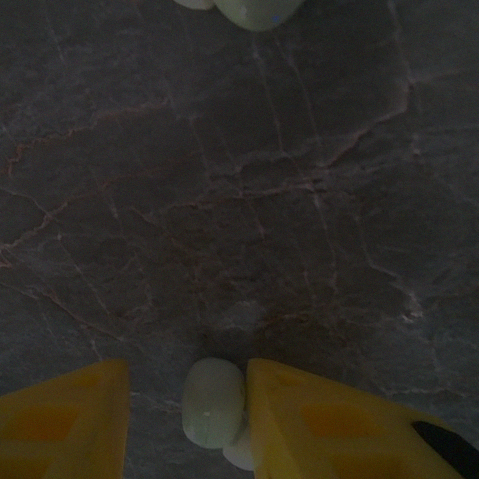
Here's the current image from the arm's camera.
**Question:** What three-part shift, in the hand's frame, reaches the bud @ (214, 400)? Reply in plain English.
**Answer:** Shift 0.6 cm to the right, 0.1 cm down and 0.6 cm back.

